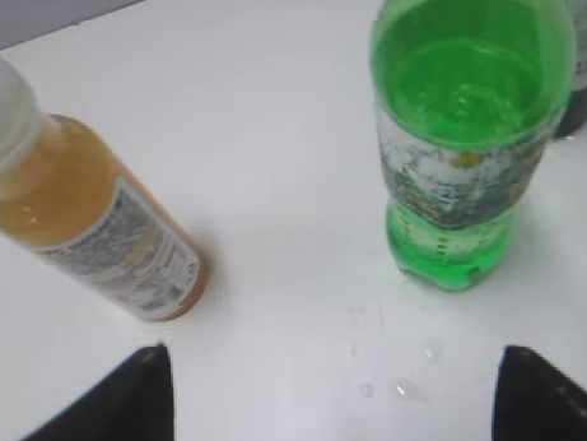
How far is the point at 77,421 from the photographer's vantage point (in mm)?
89

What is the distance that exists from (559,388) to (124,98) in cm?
35.1

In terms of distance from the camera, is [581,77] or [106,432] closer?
[106,432]

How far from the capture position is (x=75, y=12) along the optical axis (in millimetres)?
441

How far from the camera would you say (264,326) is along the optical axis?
1.062 feet

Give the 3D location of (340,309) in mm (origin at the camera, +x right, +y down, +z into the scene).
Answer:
(24, 46, 320)

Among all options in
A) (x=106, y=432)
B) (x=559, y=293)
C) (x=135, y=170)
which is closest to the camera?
(x=106, y=432)

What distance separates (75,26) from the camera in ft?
1.426

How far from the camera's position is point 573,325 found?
0.295 meters

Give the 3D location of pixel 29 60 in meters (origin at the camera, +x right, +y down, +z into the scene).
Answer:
(-0.174, -0.106, 0.426)

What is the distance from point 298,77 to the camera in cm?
38.4

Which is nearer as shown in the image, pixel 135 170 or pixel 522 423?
pixel 522 423

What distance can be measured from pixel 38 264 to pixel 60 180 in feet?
0.523

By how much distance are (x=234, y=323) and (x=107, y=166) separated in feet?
0.405

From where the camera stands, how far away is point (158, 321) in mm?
334

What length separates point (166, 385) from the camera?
0.114 m

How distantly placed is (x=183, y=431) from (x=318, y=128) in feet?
0.594

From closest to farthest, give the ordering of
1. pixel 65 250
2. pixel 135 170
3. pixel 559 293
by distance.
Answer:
pixel 65 250
pixel 559 293
pixel 135 170

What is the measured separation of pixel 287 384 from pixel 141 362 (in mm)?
210

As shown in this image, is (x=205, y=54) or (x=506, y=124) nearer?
(x=506, y=124)

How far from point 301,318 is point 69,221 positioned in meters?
0.135

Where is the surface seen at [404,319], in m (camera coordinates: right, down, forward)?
(0.056, 0.050, 0.312)

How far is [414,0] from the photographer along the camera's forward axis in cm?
16.3
